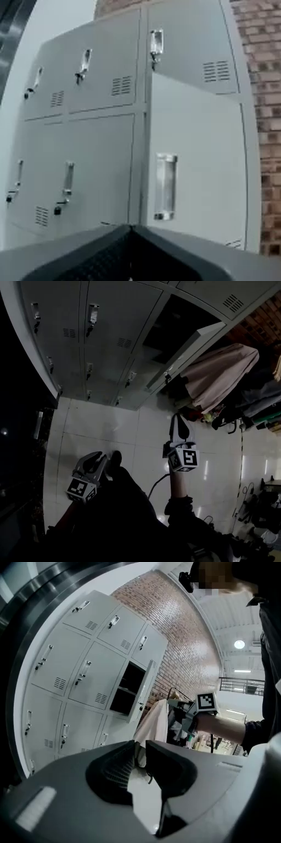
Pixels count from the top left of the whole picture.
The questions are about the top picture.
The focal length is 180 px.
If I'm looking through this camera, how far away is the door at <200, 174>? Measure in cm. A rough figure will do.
around 33 cm
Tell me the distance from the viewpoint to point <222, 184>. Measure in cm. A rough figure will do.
around 36 cm
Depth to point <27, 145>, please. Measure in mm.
around 696 mm
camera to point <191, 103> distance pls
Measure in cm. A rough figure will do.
around 35 cm
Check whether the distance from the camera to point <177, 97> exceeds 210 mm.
yep
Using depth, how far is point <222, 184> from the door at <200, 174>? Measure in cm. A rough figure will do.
around 7 cm
